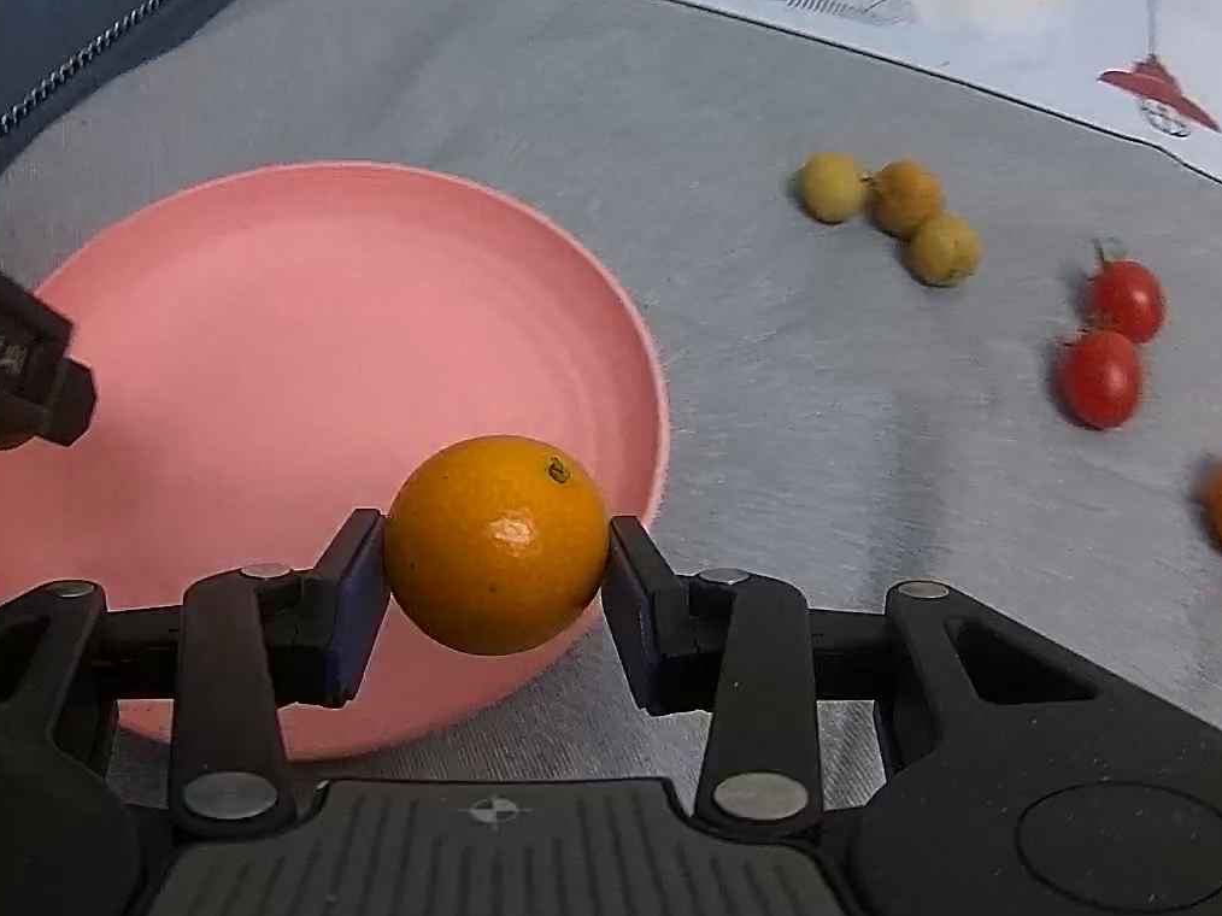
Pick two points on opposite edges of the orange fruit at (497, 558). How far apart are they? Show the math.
True span ≈ 3.4 cm
Edge pixels: (497, 434), (497, 657)
Span in pixels = 657 - 434 = 223 px
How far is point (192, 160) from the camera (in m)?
0.33
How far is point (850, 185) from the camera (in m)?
0.33
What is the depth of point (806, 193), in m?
0.33
